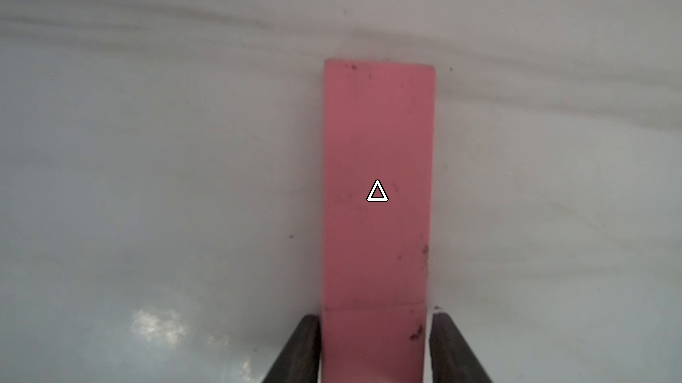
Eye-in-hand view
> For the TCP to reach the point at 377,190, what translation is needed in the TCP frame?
Left by 0.0cm; up by 4.5cm; forward by 0.4cm.
